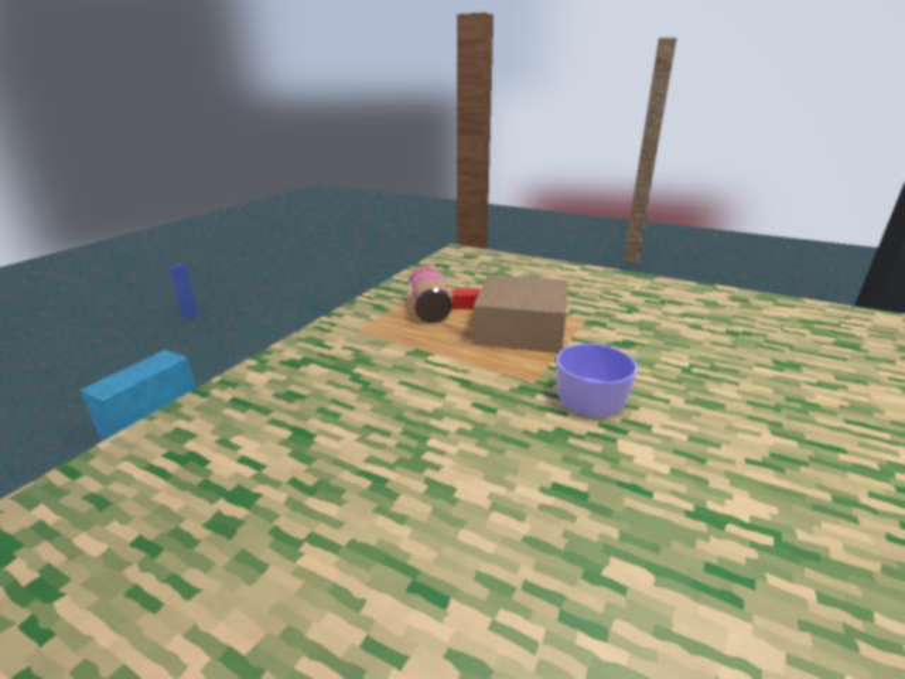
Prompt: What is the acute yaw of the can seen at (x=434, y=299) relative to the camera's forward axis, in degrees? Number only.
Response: 10

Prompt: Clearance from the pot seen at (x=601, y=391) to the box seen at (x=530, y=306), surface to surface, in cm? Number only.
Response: 7.1

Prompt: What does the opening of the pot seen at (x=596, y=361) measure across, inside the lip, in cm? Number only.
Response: 9.7

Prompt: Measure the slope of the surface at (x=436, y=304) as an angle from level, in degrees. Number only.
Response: 90

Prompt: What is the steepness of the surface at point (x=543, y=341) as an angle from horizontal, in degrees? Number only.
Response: 90

